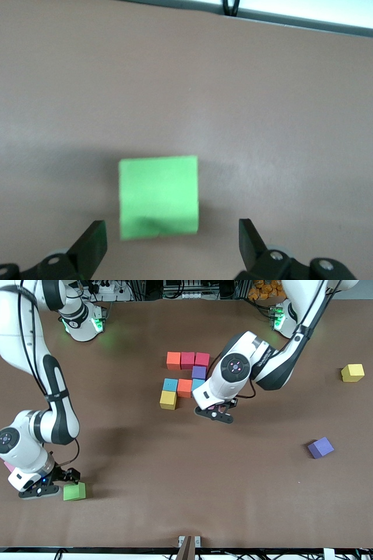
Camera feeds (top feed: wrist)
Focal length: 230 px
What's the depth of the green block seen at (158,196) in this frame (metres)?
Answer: About 0.171 metres
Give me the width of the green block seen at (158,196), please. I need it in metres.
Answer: About 0.060 metres
